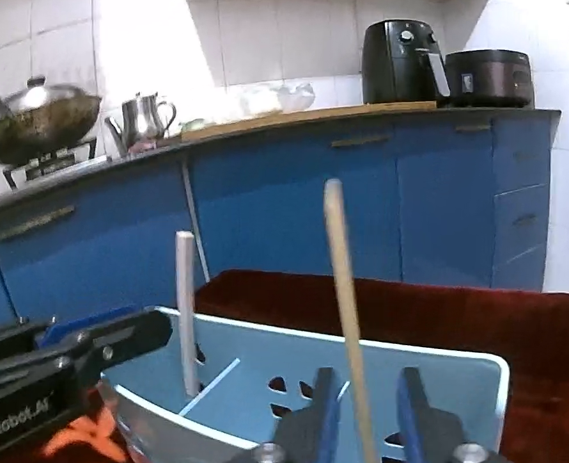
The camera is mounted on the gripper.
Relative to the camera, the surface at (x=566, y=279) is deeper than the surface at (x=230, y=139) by 20.3 inches.
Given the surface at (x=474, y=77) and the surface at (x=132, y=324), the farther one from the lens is the surface at (x=474, y=77).
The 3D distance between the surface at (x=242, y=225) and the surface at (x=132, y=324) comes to 22.7 inches.
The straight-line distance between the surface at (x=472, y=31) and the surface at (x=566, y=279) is 42.5 inches.
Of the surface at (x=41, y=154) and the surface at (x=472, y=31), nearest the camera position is the surface at (x=41, y=154).
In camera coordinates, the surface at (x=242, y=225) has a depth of 29.0 inches.
